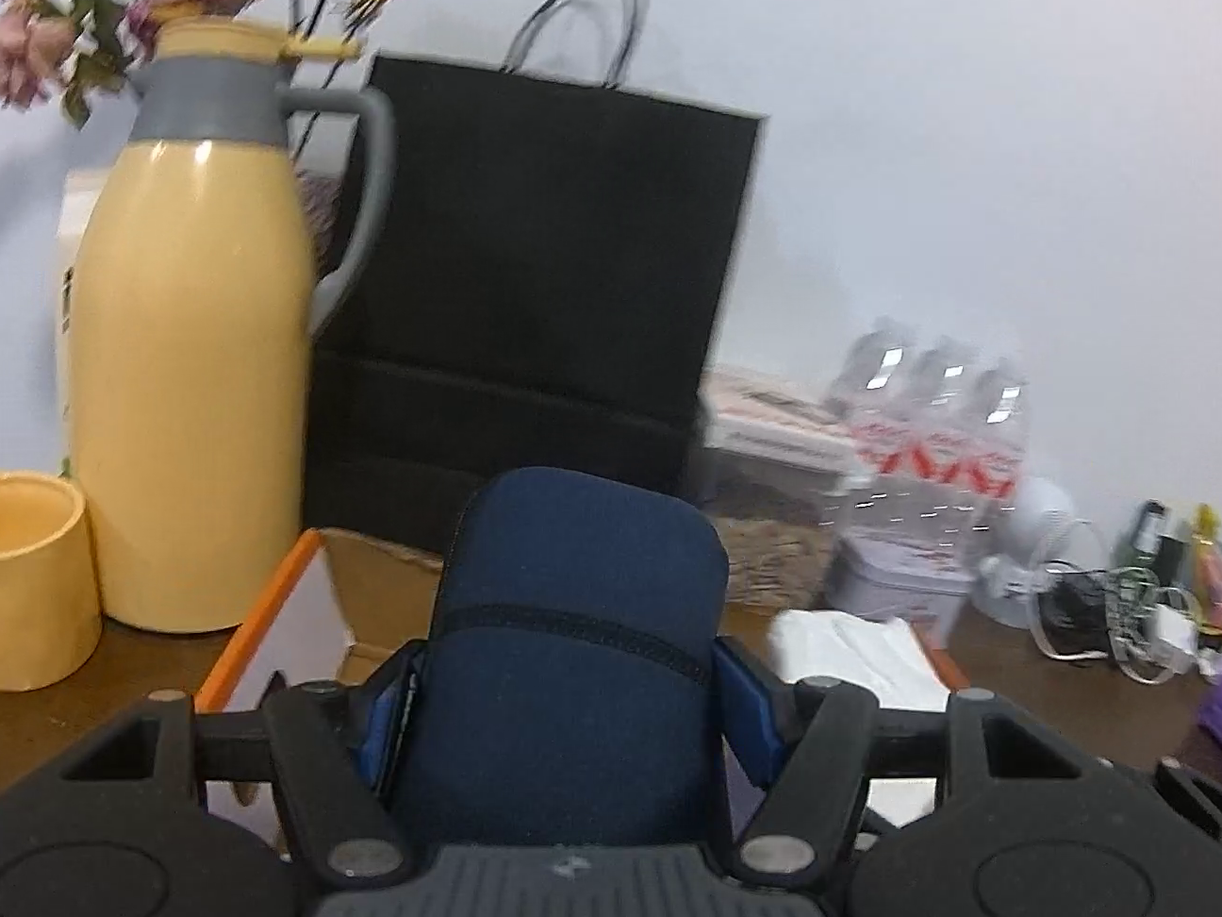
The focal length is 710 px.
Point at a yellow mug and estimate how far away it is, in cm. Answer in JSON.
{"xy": [4, 594], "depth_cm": 23.7}
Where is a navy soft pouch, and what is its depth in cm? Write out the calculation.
Position in the image: (569, 651)
Edges: (424, 656), (712, 664)
Size in pixels = √((712 - 424)² + (664 - 656)²) = 288 px
Actual size ≈ 5.7 cm
Depth = focal length · actual size / size in pixels = 710 · 5.7 / 288 = 14.1 cm
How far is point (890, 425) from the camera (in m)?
0.522
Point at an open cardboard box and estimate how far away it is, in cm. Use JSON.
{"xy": [315, 604], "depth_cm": 31.5}
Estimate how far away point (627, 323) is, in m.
0.429
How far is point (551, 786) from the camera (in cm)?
11.2
